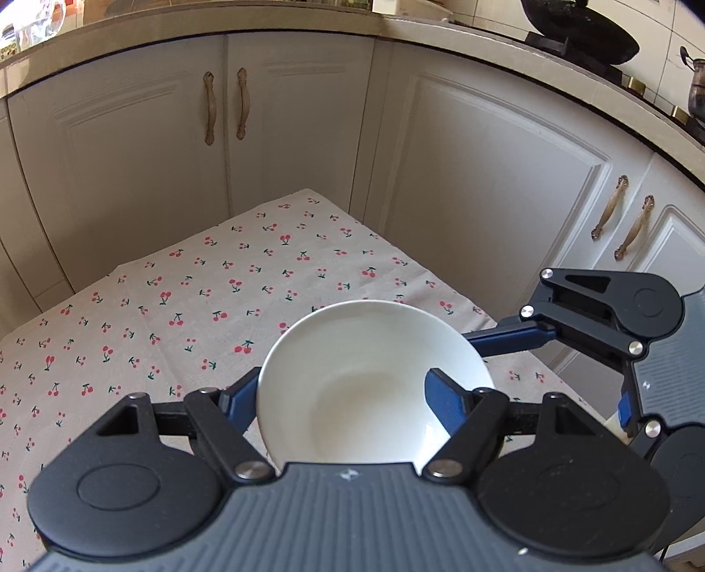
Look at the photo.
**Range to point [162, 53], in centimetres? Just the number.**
34.2

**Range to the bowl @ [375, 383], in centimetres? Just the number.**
16.8

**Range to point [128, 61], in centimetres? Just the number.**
31.0

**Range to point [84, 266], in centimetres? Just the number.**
46.0

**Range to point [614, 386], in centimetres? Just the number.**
54.2

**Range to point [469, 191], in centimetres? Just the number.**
65.8

